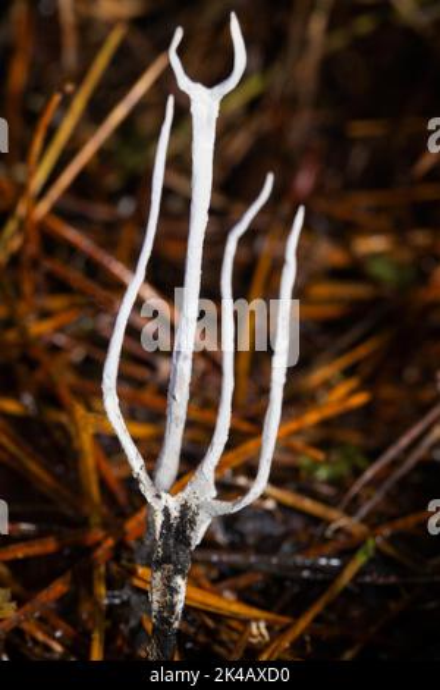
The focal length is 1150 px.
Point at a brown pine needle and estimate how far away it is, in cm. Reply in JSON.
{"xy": [319, 604], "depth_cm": 9.5}
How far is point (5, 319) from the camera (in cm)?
11.9
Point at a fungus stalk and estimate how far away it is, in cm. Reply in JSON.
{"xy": [200, 494], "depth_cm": 8.0}
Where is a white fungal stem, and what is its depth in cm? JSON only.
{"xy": [194, 247], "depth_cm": 7.6}
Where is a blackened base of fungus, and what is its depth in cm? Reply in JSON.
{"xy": [169, 577], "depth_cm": 8.2}
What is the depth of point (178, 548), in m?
0.08
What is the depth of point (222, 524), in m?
0.10
